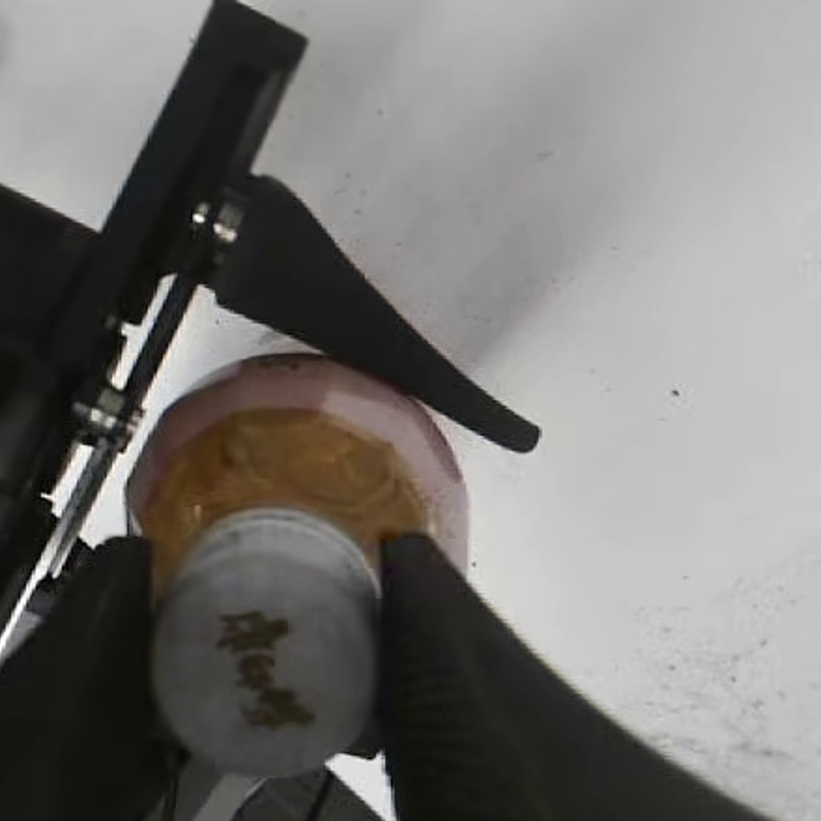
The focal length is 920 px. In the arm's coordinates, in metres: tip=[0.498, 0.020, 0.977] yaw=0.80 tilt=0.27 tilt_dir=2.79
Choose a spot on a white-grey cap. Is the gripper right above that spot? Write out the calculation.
White-grey cap: pixel (266, 646)
Going straight down, the gripper lands at: (270, 606)
Error right in the image ≈ 0.001 m
Error up in the image ≈ 0.001 m
Image right, in the arm's axes = (cos(yaw), sin(yaw)) = (cos(0.80), sin(0.80)) = (0.697, 0.717)
Image up, in the arm's axes = (-sin(yaw), cos(yaw)) = (-0.717, 0.697)
Move = error right · image right + error up · image up = 0.001 · (0.697, 0.717) + 0.001 · (-0.717, 0.697) = (0.000, 0.001) m
New position = tip + move = (0.498, 0.020) + (0.000, 0.001) = (0.498, 0.021) m
Length of the move = √(0.000² + 0.001²) = 0.001 m
Lined up (within 0.02 m)? 0.001 < 0.02, so yes
